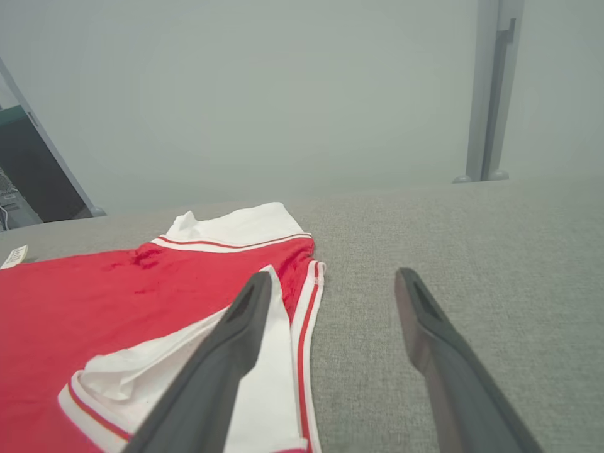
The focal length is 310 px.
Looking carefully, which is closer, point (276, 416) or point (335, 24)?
point (276, 416)

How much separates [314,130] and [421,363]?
0.62 m

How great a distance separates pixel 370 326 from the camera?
0.624 ft

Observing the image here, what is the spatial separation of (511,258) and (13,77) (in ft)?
3.35

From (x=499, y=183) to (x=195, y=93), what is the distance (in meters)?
0.59

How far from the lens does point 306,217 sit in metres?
0.34

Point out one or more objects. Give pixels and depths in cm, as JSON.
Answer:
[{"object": "shirt", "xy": [195, 280], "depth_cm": 26.1}]

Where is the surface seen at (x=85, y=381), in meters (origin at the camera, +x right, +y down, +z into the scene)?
(-0.119, 0.085, 0.171)

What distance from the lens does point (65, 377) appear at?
0.20 meters

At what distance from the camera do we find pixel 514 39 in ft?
1.62

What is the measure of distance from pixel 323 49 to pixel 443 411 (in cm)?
62.1

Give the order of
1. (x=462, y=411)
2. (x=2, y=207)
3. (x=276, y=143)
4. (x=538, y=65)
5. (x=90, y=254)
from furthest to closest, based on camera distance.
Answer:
(x=2, y=207), (x=276, y=143), (x=538, y=65), (x=90, y=254), (x=462, y=411)

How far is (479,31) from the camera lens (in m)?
0.50

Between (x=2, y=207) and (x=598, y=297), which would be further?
(x=2, y=207)

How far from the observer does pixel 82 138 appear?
0.80 m

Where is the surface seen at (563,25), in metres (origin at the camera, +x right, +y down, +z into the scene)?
(0.415, -0.322, 0.467)

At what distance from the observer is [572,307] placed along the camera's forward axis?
173 millimetres

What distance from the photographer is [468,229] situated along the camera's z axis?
261mm
